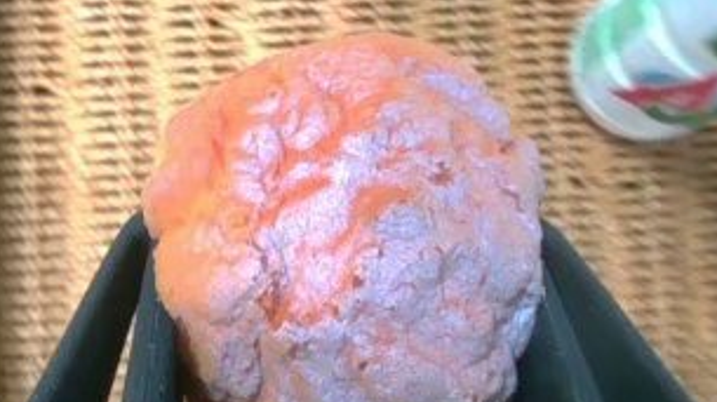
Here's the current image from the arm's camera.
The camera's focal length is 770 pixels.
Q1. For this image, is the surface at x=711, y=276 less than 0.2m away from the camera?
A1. nope

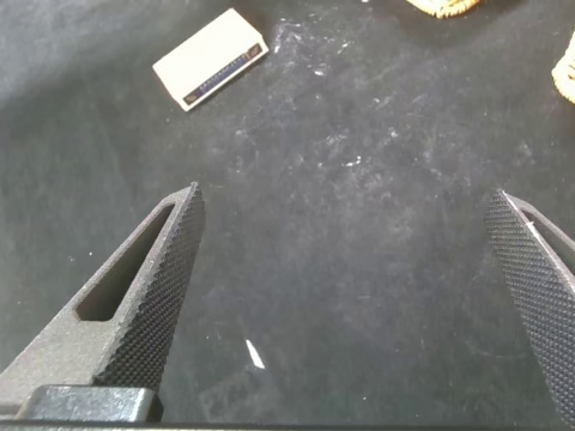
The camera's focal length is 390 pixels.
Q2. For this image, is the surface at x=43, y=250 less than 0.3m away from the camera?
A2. nope

